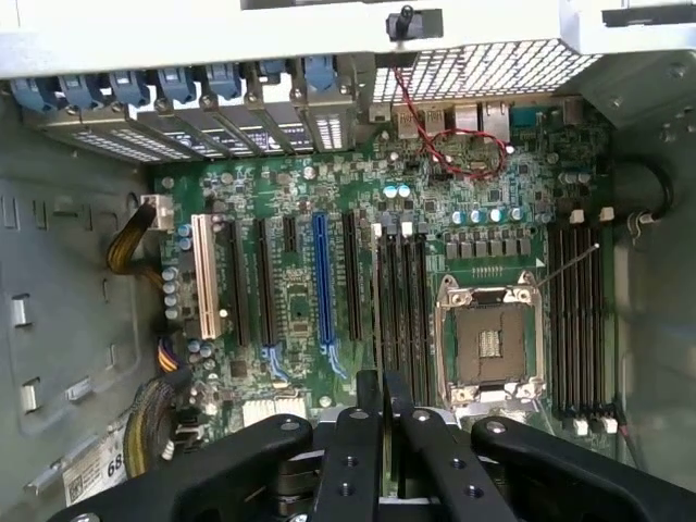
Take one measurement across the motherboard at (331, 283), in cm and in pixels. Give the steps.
True size ~ 31.8 cm
Endpoints: (164, 287), (611, 278)
Size in pixels = sqrt((611 - 164)**2 + (287 - 278)**2) = 447 px
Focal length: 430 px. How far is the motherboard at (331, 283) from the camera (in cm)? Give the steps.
Distance = focal length * true size / size in pixels = 430 * 31.8 / 447 = 30.6 cm
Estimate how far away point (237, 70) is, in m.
0.182
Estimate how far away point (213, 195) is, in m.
0.300
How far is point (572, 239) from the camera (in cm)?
29.9
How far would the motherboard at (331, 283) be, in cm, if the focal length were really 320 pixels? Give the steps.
Distance = focal length * true size / size in pixels = 320 * 31.8 / 447 = 22.8 cm
